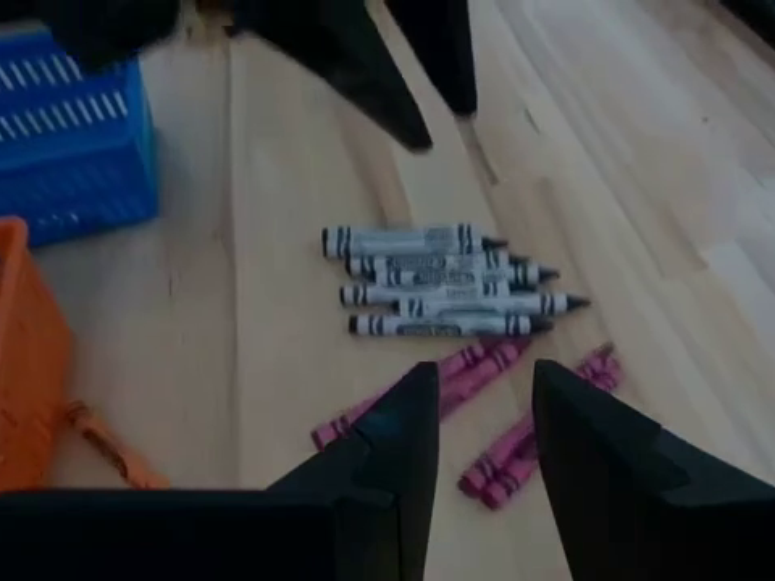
| lateral and vertical gripper move to the blue tray @ column 31, row 131 | left 0.250 meters, then up 0.037 meters |
| fingertips to the magenta crayon @ column 472, row 354 along approach axis | 0.107 meters |
| gap fingertips the grey-white crayon @ column 454, row 239 | 0.165 meters |
| forward distance from the fingertips along the approach axis to the blue tray @ column 31, row 131 | 0.226 meters |
